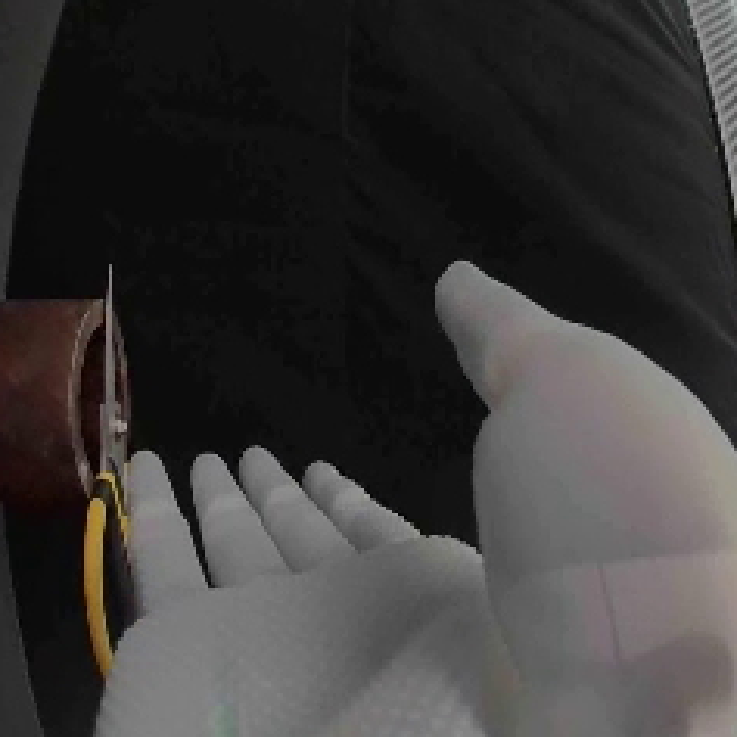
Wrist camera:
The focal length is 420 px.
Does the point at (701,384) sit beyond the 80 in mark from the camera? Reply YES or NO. NO.
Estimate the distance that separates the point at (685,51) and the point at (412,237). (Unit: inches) 44.5 in.
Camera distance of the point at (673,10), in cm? 89.2 cm.
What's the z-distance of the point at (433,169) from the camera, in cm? 65.1 cm.
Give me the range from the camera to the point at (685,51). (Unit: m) 0.894 m.
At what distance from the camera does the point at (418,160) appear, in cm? 64.4 cm.
